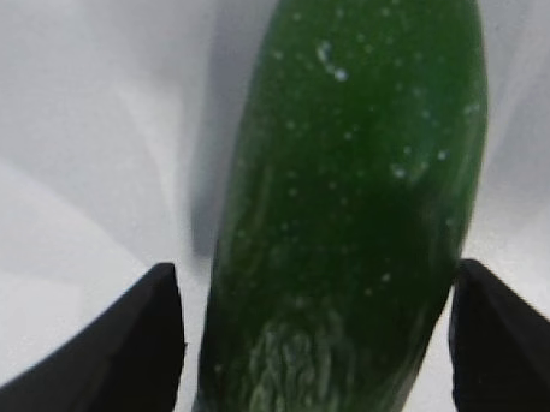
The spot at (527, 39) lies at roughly eleven centimetres from the camera.
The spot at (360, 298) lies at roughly nine centimetres from the camera.
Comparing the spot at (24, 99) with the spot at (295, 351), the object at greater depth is the spot at (24, 99).
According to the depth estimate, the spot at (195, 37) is eleven centimetres from the camera.
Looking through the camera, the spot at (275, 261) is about nine centimetres away.
